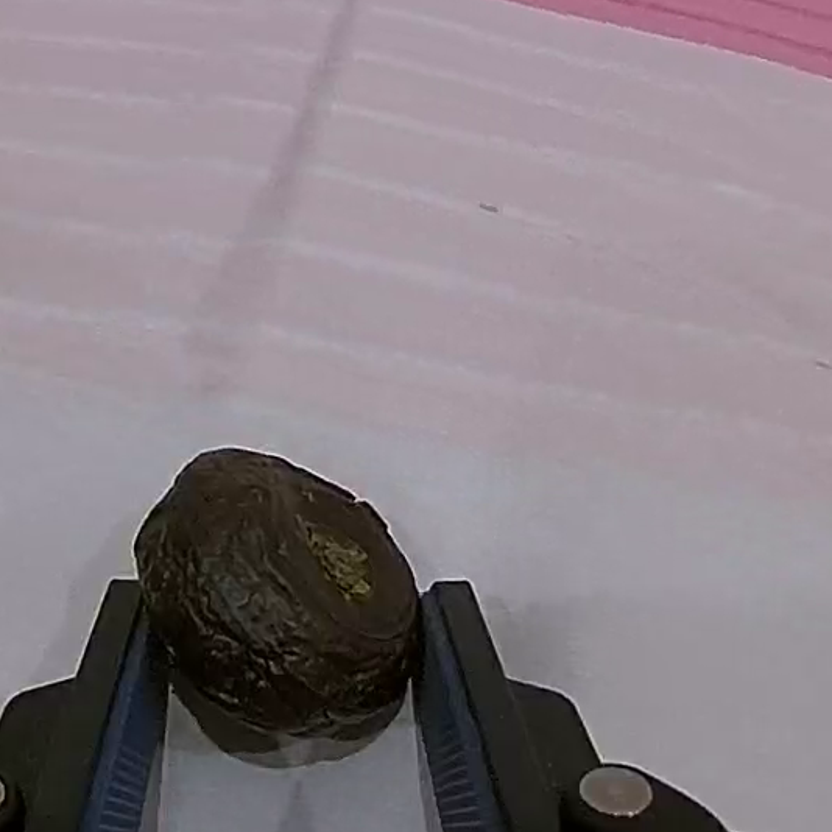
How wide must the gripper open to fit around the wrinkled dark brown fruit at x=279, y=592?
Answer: approximately 37mm
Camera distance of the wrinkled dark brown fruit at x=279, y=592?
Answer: approximately 106mm
